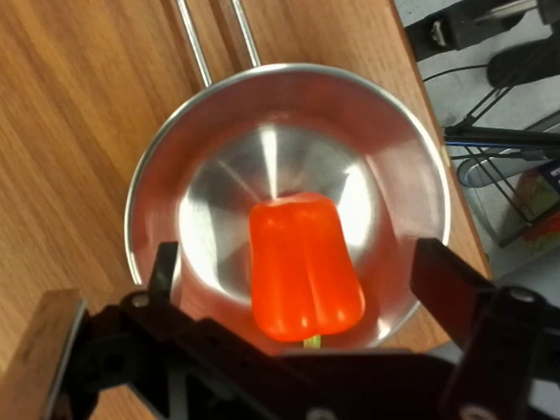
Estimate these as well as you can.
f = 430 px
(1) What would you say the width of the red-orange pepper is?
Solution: approximately 4.1 centimeters
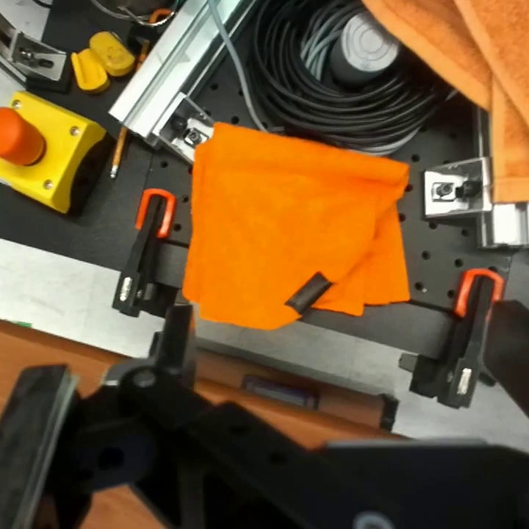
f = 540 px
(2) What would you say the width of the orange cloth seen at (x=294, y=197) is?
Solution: approximately 16.8 centimeters
